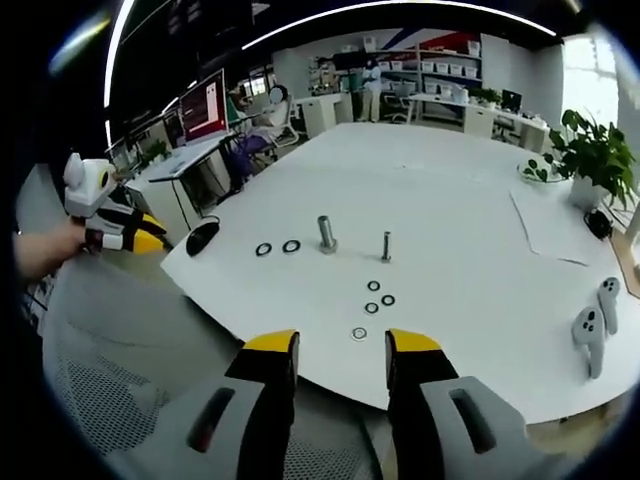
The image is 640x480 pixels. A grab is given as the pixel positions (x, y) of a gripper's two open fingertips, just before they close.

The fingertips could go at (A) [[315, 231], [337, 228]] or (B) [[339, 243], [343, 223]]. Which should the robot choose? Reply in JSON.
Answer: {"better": "A", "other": "misses"}

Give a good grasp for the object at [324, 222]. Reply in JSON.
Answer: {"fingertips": [[309, 230], [343, 234]]}

